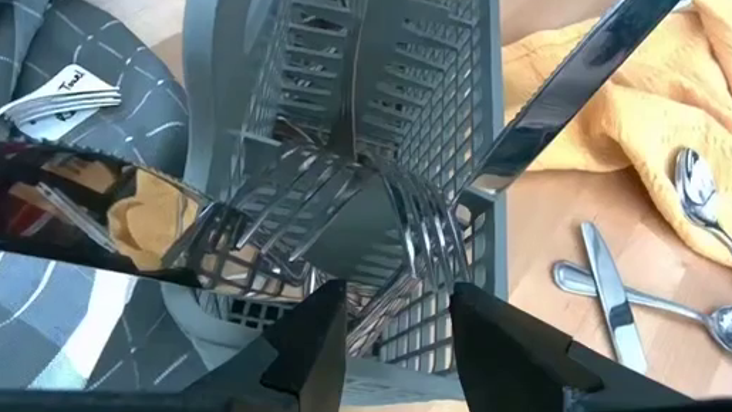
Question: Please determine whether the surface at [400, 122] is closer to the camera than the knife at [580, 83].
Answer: no

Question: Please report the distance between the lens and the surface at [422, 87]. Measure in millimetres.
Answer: 244 mm

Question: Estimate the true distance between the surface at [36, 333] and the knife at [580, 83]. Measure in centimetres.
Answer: 20.5 cm

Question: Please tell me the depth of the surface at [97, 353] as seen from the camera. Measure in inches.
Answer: 6.9 in

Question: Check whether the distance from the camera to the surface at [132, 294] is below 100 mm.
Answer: no

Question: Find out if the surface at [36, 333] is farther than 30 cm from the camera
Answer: no

